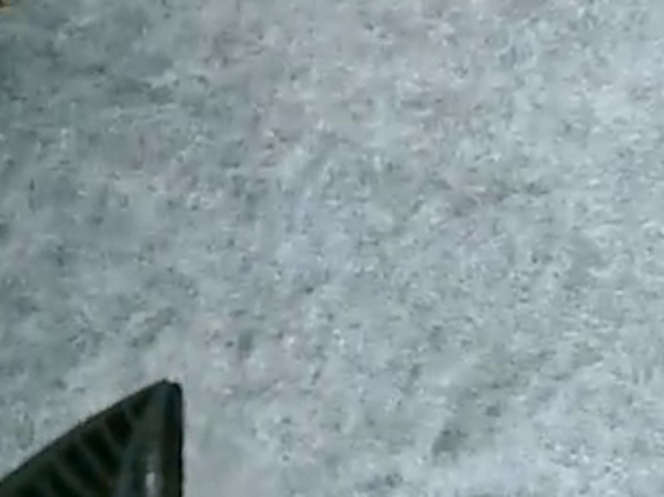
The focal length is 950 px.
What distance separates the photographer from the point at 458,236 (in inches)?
10.15

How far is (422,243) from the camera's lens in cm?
25.6

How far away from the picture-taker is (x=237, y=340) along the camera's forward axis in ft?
0.80

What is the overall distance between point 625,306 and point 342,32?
0.11m

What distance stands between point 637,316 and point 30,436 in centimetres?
16.3

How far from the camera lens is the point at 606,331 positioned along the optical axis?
263 millimetres

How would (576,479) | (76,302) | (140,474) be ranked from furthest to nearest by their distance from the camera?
1. (576,479)
2. (76,302)
3. (140,474)

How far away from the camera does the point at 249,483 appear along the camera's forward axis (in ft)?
0.80

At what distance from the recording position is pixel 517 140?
0.26 metres

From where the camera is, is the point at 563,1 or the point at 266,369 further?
the point at 563,1

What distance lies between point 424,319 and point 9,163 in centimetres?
11.6

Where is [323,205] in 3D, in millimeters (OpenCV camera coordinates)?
(-2, -11, 252)

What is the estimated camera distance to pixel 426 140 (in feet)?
0.85

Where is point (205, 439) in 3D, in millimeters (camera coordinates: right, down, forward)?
(-32, 49, 241)

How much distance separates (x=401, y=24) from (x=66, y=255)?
0.11 m

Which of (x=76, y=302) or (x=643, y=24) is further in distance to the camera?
(x=643, y=24)

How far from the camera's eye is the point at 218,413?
0.795ft

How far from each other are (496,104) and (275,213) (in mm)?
68

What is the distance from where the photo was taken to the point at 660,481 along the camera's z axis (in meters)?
0.26

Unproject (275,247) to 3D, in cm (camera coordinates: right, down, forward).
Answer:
(-1.5, 0.0, 24.9)

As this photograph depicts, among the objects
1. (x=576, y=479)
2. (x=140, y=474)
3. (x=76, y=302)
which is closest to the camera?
(x=140, y=474)

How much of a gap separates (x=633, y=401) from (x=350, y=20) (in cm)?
12.7

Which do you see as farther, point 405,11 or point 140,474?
point 405,11
